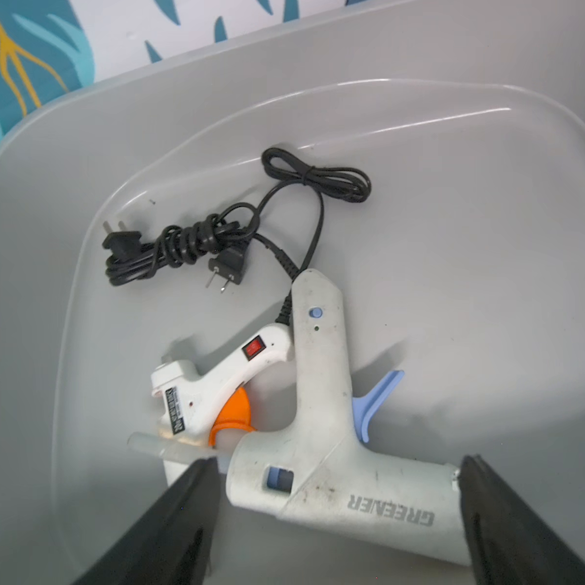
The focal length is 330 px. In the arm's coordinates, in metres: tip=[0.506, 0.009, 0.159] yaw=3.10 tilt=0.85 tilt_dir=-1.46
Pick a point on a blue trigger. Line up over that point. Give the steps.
Blue trigger: pixel (364, 411)
Going straight down, the gripper lands at: (368, 450)
Gap right in the image: about -0.002 m
Gap up in the image: about 0.020 m
Image right, in the arm's axes = (cos(yaw), sin(yaw)) = (cos(3.10), sin(3.10)) = (-0.999, 0.042)
Image up, in the arm's axes = (-sin(yaw), cos(yaw)) = (-0.042, -0.999)
Move = gap right * image right + gap up * image up = -0.002 * (-0.999, 0.042) + 0.020 * (-0.042, -0.999) = (0.001, -0.020) m
Target = tip + move = (0.506, 0.009) + (0.001, -0.020) = (0.507, -0.011) m
Distance to move = sqrt(0.001^2 + (-0.020)^2) = 0.02002 m
Lined up before the move (within 0.02 m)? 0.02002 >= 0.02, so no
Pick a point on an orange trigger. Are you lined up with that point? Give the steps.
Orange trigger: pixel (236, 410)
Going straight down, the gripper lands at: (368, 450)
Gap right in the image: about -0.092 m
Gap up in the image: about 0.020 m
Image right, in the arm's axes = (cos(yaw), sin(yaw)) = (cos(3.10), sin(3.10)) = (-0.999, 0.042)
Image up, in the arm's axes = (-sin(yaw), cos(yaw)) = (-0.042, -0.999)
Move = gap right * image right + gap up * image up = -0.092 * (-0.999, 0.042) + 0.020 * (-0.042, -0.999) = (0.091, -0.024) m
Target = tip + move = (0.506, 0.009) + (0.091, -0.024) = (0.597, -0.015) m
Distance to move = sqrt(0.091^2 + (-0.024)^2) = 0.094 m
Lined up (within 0.02 m)? 0.094 >= 0.02, so no
